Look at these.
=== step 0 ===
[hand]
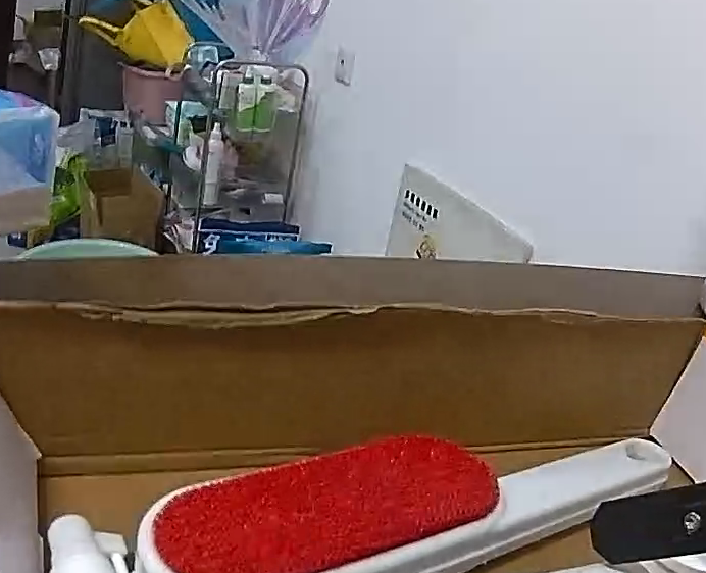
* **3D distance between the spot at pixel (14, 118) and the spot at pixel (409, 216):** 1.22 metres
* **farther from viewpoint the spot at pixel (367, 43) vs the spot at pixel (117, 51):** the spot at pixel (117, 51)
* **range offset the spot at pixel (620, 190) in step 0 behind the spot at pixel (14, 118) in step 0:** 0.73 metres
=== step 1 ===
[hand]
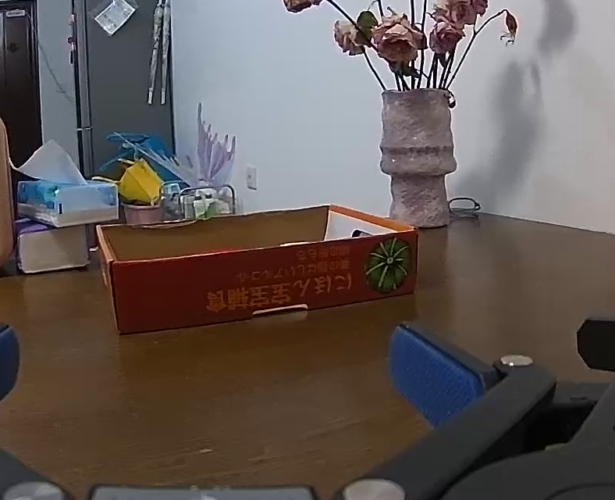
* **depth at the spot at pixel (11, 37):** 4.21 metres
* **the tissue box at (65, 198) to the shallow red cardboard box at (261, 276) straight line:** 0.33 metres
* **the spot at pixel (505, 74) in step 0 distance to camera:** 1.23 metres
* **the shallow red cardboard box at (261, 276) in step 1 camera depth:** 0.56 metres
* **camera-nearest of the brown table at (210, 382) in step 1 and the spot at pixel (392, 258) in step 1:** the brown table at (210, 382) in step 1
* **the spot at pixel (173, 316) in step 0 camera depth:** 0.25 metres
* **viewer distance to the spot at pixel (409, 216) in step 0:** 1.47 metres
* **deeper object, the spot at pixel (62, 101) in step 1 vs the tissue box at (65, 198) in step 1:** the spot at pixel (62, 101) in step 1
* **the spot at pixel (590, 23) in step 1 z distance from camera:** 0.83 metres
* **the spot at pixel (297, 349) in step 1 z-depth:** 0.49 metres
